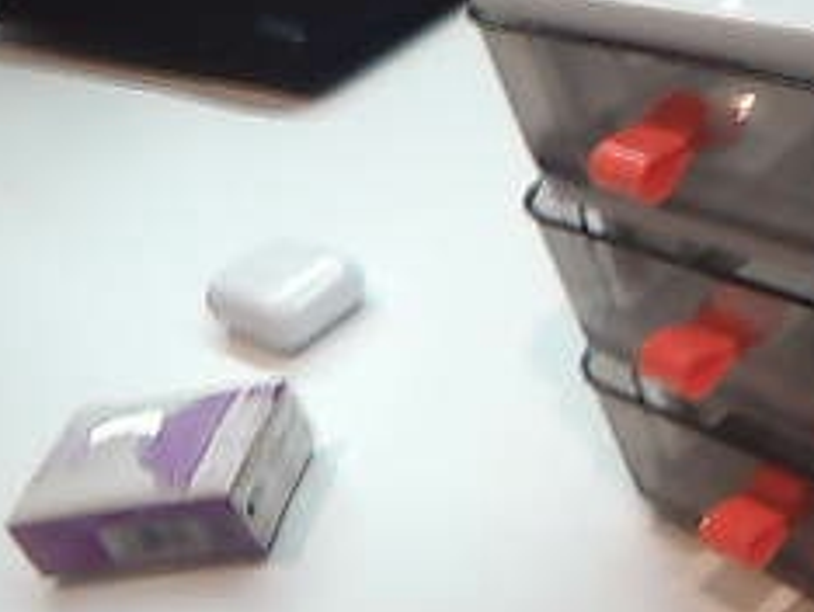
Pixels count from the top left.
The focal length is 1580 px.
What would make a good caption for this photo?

Small items beside a drawer unit on a white table.

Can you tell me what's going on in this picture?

A blurry view of a white tabletop shows a small box, a rounded white case, a stack of see-through drawers and part of a dark object at the top.

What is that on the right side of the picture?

A stack of smoky clear drawers

What's the camera's distance to the white rounded case at (286, 293) (mm)? Format: JSON

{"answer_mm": 544}

How wide do my fingers need to spread to hold the white rounded case at (286, 293) (mm)? Format: JSON

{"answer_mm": 48}

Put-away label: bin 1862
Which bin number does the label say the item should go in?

Bin 1862

